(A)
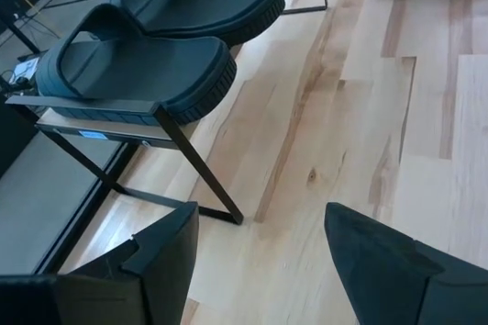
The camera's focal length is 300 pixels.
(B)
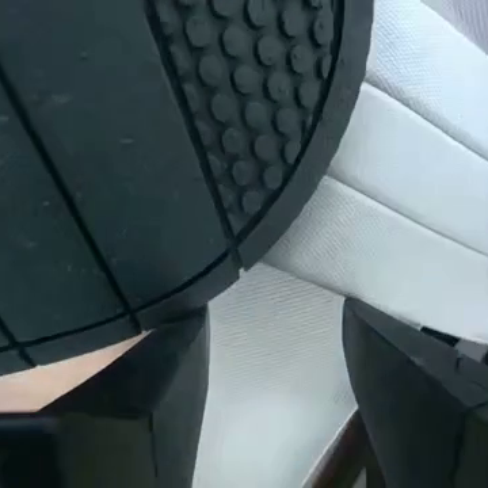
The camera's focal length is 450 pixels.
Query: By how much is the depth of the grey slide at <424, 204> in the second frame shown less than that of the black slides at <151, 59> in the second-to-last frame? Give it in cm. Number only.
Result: 12.2
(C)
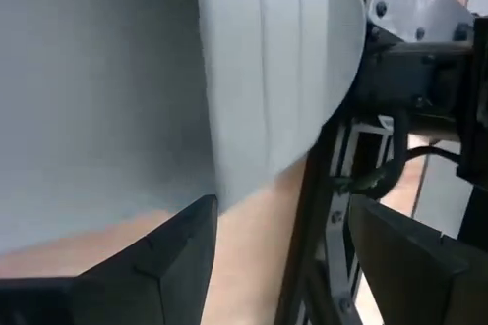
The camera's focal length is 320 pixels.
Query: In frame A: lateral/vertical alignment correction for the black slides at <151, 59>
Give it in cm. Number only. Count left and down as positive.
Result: (7.9, -5.2)
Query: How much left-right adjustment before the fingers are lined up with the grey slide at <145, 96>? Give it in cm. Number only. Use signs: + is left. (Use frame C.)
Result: 6.0
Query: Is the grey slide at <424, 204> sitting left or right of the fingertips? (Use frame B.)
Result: right
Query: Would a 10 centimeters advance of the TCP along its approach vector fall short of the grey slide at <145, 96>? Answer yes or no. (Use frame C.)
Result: no
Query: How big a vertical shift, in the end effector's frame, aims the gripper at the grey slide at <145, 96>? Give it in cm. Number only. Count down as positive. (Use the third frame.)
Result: -3.0
